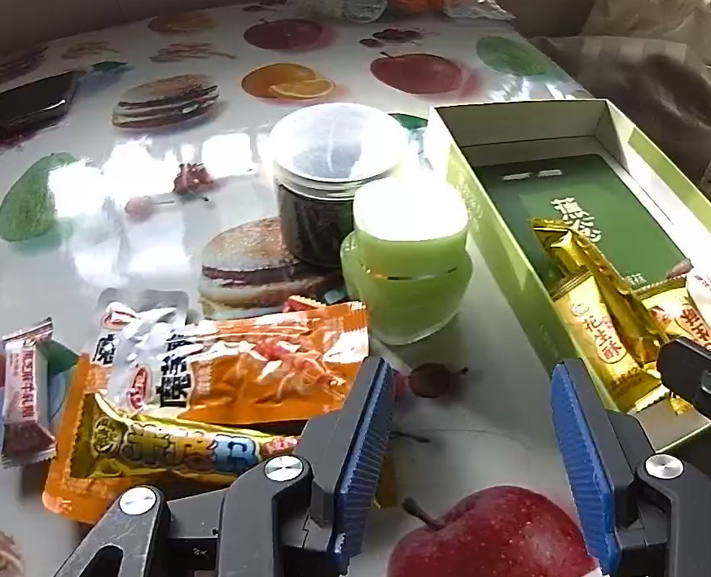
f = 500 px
Prompt: Is it the spot at pixel [566, 144] or the spot at pixel [116, 443] that's closer to the camera? Answer in JSON.
Response: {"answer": "spot at pixel [116, 443]"}

Prompt: What's the camera depth reading for the spot at pixel [707, 405]? Use metres. Answer in JSON.
Response: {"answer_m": 0.122}

Prompt: Tell me the distance from the viewpoint to the spot at pixel [481, 229]. Use metres. Answer in JSON.
Response: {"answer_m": 0.265}

Prompt: Checking: how far is the spot at pixel [638, 187] from my camera right now? Use metres. Answer in JSON.
Response: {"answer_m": 0.311}

Prompt: How far off is the spot at pixel [130, 418] from whoever took this picture? Use metres. Answer in JSON.
Response: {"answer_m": 0.181}

Prompt: What's the z-distance of the spot at pixel [473, 114] from the camera? Use metres. Answer in JSON.
Response: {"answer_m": 0.310}

